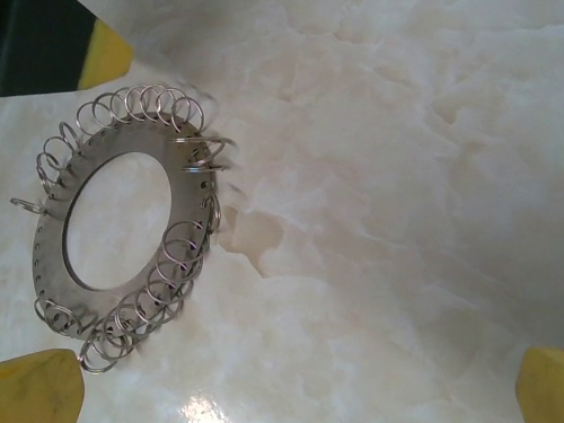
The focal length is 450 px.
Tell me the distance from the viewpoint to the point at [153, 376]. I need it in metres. 0.222m.
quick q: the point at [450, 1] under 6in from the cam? No.
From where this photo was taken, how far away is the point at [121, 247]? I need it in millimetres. 260mm.
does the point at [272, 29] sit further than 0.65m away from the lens No.
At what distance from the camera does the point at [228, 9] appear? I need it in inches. 11.2in.
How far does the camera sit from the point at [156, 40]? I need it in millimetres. 308mm.
